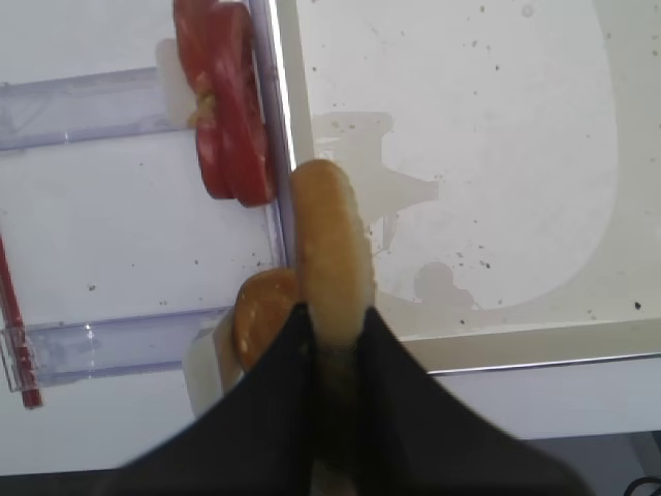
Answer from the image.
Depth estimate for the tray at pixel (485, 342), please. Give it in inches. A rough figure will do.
11
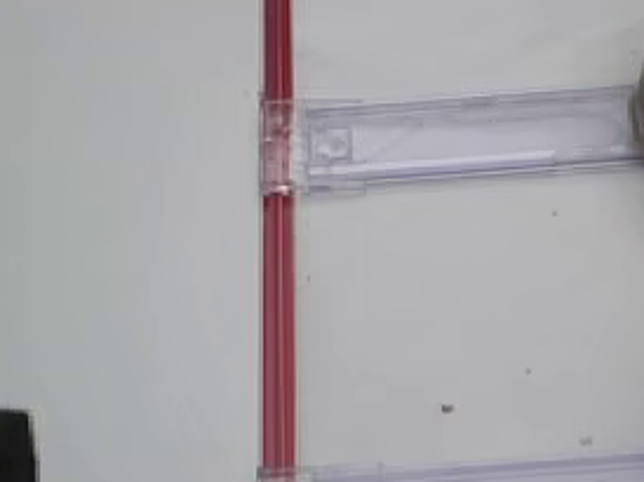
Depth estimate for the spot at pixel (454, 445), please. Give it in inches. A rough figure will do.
14
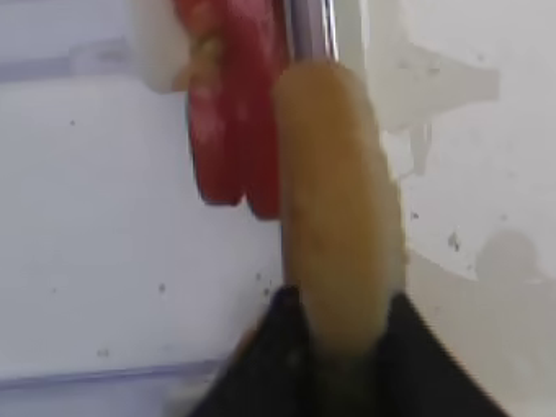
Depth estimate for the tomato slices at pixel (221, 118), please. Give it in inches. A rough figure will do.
8
